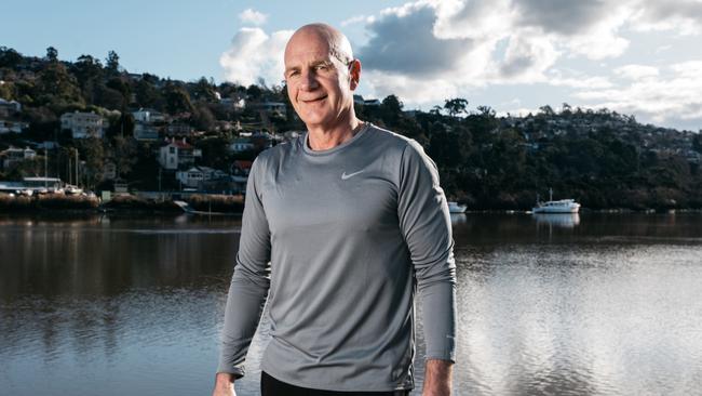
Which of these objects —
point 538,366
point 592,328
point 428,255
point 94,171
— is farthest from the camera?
point 94,171

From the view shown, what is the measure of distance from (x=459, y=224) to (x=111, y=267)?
1240 inches

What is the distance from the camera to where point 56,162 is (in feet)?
222

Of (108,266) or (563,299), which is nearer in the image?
(563,299)

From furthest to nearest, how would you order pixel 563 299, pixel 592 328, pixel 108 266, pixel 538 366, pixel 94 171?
pixel 94 171, pixel 108 266, pixel 563 299, pixel 592 328, pixel 538 366

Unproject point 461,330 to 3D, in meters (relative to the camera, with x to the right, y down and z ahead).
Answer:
(1.86, 2.22, 11.84)

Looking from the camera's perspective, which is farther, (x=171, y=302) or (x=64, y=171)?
(x=64, y=171)

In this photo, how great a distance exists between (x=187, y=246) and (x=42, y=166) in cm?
4554

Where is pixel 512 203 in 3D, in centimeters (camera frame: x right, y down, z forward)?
(1791, 66, 7825)

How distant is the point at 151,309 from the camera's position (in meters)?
13.6

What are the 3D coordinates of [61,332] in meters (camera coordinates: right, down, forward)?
(-4.63, 2.15, 11.27)

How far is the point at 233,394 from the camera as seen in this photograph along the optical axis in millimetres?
1905

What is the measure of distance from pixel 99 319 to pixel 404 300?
1189cm

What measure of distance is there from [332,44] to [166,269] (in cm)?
1929

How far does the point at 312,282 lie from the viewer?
1.73 m

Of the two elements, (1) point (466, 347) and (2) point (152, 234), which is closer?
(1) point (466, 347)

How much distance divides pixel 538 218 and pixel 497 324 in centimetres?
5315

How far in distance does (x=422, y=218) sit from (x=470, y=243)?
29.7 meters

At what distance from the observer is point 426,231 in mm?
1636

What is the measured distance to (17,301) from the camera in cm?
1426

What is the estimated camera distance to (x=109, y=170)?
6806 centimetres

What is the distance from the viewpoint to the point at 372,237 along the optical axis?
5.48 ft

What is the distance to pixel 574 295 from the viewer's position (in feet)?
55.1
